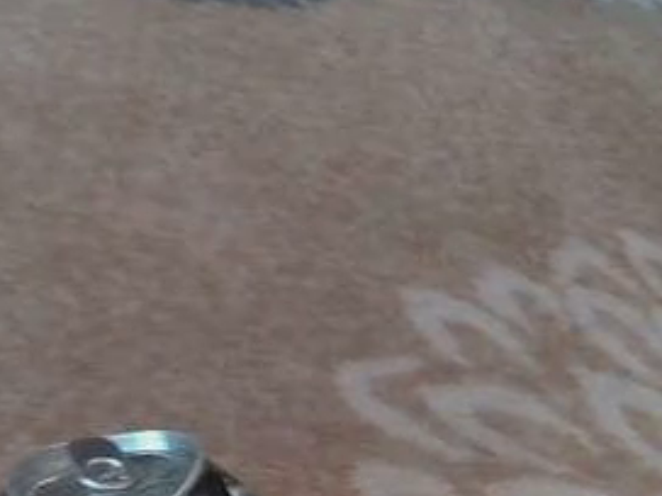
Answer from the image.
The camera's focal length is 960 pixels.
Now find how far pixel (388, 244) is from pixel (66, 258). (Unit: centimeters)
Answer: 14.0 centimetres
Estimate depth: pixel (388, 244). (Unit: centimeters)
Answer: 41.9 centimetres
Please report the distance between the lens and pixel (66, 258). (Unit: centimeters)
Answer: 35.2 centimetres
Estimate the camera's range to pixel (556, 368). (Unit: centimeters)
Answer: 38.8 centimetres
